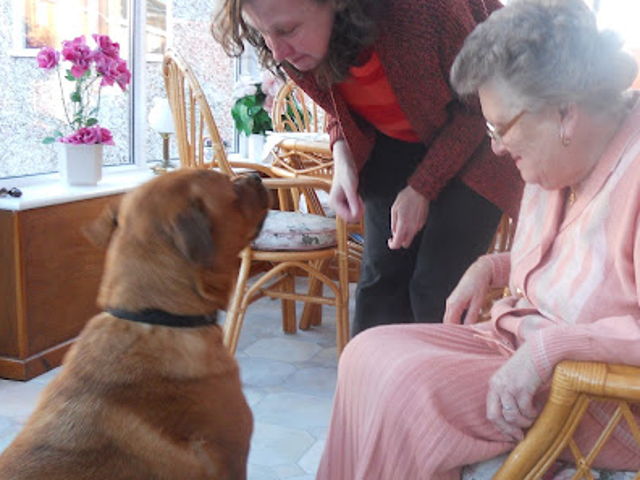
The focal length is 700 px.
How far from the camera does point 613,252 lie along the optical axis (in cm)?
100

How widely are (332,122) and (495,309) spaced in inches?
28.7

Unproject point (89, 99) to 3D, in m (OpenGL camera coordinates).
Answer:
(-1.05, 0.64, -3.38)

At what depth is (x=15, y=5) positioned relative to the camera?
305cm

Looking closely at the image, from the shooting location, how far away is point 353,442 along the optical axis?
117cm

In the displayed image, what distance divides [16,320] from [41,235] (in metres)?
0.32

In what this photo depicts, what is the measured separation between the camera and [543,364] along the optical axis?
92 centimetres

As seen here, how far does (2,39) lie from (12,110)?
0.28 metres

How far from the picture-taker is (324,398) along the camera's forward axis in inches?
101

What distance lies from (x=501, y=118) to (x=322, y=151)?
5.32 ft

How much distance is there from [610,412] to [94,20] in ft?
10.5

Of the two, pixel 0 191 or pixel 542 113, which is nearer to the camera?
pixel 542 113

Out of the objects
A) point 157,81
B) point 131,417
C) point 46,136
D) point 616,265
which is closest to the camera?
point 616,265

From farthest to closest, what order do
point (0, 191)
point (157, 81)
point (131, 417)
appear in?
point (157, 81), point (0, 191), point (131, 417)

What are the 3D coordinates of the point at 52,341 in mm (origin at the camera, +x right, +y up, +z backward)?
(-1002, -387, -2770)

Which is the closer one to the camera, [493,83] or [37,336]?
[493,83]

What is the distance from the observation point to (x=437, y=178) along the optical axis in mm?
1532

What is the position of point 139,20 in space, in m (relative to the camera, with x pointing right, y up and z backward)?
(-0.90, 1.11, -3.70)

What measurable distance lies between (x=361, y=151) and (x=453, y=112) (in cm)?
27

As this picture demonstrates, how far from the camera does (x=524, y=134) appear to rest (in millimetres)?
1074

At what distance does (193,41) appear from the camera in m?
4.40

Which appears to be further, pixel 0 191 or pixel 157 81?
pixel 157 81

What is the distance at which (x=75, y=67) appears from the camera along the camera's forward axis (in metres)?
2.96
